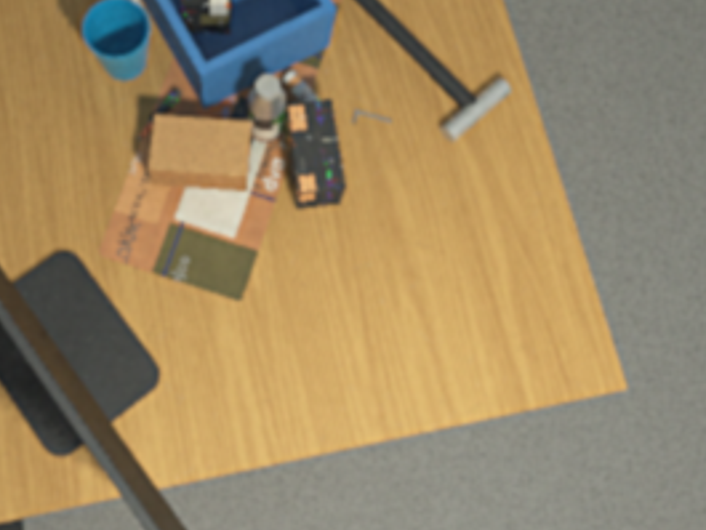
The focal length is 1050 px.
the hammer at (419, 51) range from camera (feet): 4.7
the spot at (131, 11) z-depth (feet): 4.4
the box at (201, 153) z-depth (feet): 4.4
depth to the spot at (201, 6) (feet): 4.4
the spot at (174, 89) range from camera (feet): 4.6
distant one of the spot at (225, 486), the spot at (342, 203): spot at (225, 486)
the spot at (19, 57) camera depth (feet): 4.6
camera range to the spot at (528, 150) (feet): 4.8
